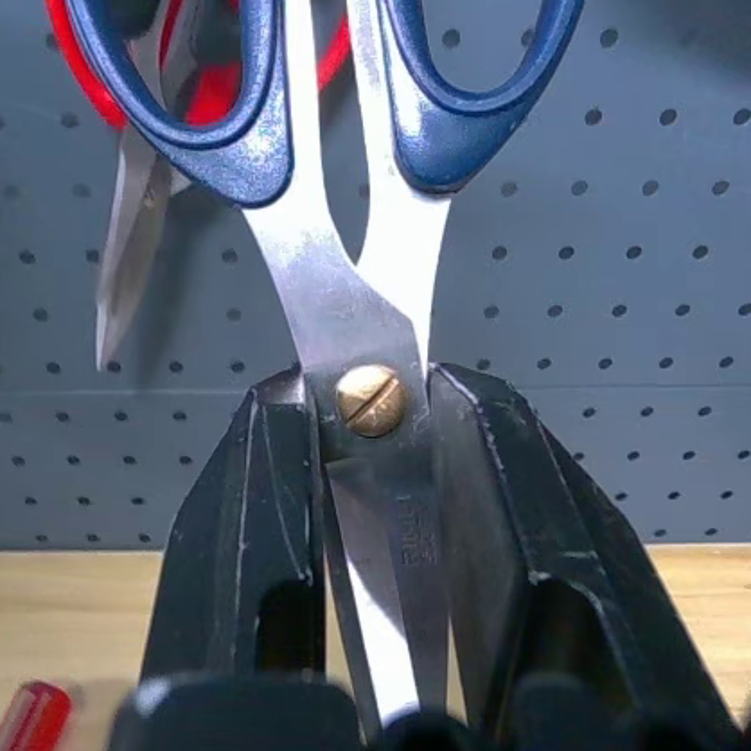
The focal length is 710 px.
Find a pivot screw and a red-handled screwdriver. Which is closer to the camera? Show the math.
Pivot screw: pixel (369, 403), depth ~ 9.8 cm
Red-handled screwdriver: pixel (27, 719), depth ~ 25.5 cm
Depths: 9.8 < 25.5
Closer to the camera: pivot screw
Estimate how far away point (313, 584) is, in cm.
6.5
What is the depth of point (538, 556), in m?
0.07
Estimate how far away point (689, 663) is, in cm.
5.9
